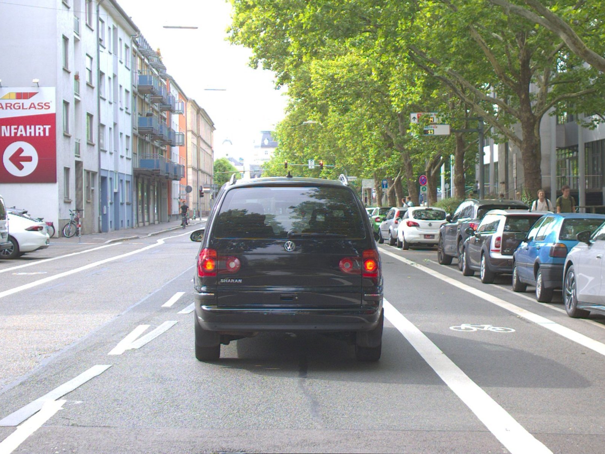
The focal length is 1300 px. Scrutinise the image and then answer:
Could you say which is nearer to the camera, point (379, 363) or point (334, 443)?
point (334, 443)

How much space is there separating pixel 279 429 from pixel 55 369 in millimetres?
3536

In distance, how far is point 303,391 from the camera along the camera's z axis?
10.3 meters

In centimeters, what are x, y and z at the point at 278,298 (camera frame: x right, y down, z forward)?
(-20, 60, 1103)

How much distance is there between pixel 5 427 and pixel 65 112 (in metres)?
47.3

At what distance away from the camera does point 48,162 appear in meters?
54.7

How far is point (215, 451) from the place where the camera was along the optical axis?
7.78m

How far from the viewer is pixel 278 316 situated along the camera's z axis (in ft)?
36.2

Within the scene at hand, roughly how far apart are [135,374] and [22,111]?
4501 centimetres

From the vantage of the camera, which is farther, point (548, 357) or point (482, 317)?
point (482, 317)

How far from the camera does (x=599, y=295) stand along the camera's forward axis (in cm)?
1643

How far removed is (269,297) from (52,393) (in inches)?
79.9

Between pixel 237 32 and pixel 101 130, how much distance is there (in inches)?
700

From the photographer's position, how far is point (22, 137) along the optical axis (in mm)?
54752

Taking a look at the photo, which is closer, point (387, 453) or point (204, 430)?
point (387, 453)

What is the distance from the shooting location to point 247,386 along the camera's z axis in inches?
417

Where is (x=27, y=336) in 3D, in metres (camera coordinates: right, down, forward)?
(-3.06, 1.20, 14.38)

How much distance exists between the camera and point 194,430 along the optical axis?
8614 millimetres

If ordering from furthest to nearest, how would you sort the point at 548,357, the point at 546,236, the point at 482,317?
the point at 546,236 → the point at 482,317 → the point at 548,357

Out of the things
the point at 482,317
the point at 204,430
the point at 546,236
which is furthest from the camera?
the point at 546,236

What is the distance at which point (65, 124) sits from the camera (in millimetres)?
54754

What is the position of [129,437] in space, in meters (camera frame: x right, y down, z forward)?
(-1.09, 1.32, 8.19)

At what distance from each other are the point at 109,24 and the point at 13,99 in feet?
43.2
